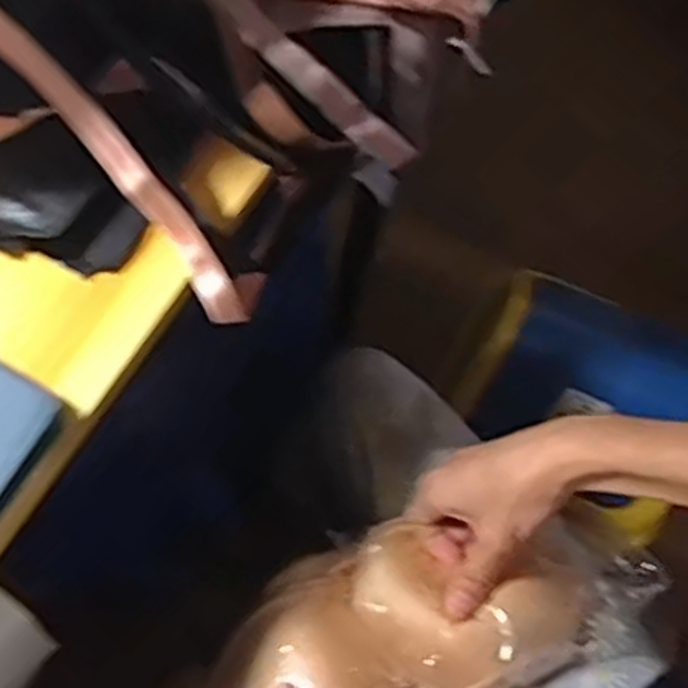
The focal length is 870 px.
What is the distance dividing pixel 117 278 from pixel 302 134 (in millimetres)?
111

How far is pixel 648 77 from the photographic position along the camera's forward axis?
1.33 metres

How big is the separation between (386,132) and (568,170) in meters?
0.87

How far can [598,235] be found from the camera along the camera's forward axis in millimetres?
1271

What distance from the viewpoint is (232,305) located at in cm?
41.7

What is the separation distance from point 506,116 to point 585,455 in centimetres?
87.8

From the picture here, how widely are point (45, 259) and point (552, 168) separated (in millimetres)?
976

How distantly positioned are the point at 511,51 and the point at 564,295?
57.5cm

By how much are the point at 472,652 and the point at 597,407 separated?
28.8 centimetres

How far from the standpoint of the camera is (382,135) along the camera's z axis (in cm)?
45.5

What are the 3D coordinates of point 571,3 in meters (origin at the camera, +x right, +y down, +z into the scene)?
(0.280, -0.440, 1.309)

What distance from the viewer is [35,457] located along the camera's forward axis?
364 mm

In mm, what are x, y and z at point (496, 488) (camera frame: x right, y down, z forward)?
(78, 80, 492)

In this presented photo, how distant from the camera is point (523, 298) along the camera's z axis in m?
0.77

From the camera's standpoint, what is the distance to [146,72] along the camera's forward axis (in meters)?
0.40

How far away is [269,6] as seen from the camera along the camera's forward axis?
44.5 centimetres

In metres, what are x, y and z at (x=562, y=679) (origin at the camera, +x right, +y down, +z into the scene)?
(0.121, 0.194, 0.518)

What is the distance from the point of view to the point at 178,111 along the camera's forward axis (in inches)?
16.05
